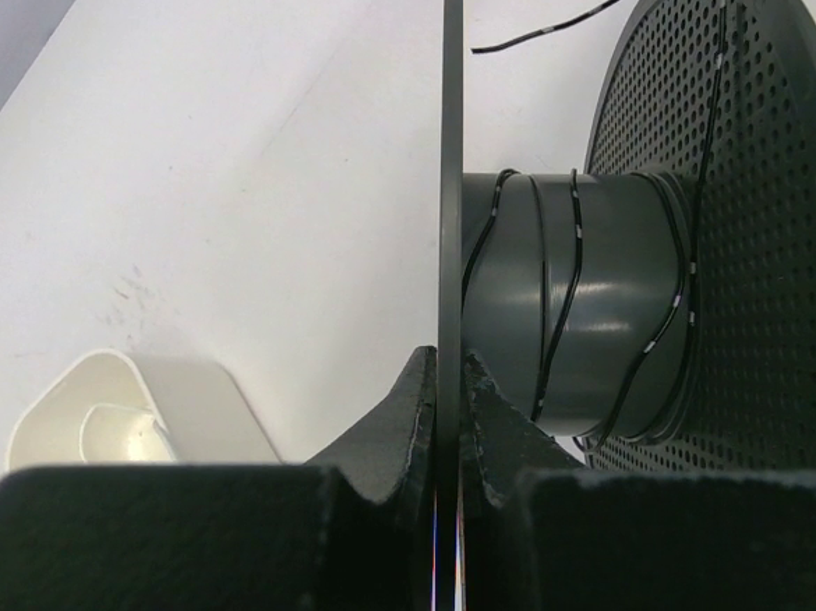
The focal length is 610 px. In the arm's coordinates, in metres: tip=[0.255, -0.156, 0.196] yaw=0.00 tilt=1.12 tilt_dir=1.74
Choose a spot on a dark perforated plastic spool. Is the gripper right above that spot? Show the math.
Dark perforated plastic spool: pixel (774, 396)
Going straight down, the gripper lands at: (571, 392)
Error right in the image ≈ 0.070 m
Error up in the image ≈ -0.009 m
Image right, in the arm's axes = (cos(yaw), sin(yaw)) = (cos(0.00), sin(0.00)) = (1.000, 0.000)
Image up, in the arm's axes = (-sin(yaw), cos(yaw)) = (0.000, 1.000)
Move = error right · image right + error up · image up = 0.070 · (1.000, 0.000) + (-0.009) · (0.000, 1.000) = (0.070, -0.009) m
Target = tip + move = (0.255, -0.156) + (0.070, -0.009) = (0.325, -0.165) m
Distance to move = √(0.070² + (-0.009)²) = 0.071 m
Lined up (within 0.02 m)? 0.071 ≥ 0.02, so no
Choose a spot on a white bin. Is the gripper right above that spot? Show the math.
White bin: pixel (194, 424)
Going straight down, the gripper lands at: (571, 392)
Error right in the image ≈ -0.184 m
Error up in the image ≈ -0.018 m
Image right, in the arm's axes = (cos(yaw), sin(yaw)) = (cos(0.00), sin(0.00)) = (1.000, 0.000)
Image up, in the arm's axes = (-sin(yaw), cos(yaw)) = (0.000, 1.000)
Move = error right · image right + error up · image up = -0.184 · (1.000, 0.000) + (-0.018) · (0.000, 1.000) = (-0.184, -0.018) m
Target = tip + move = (0.255, -0.156) + (-0.184, -0.018) = (0.071, -0.174) m
Distance to move = √((-0.184)² + (-0.018)²) = 0.185 m
Lined up (within 0.02 m)? 0.185 ≥ 0.02, so no
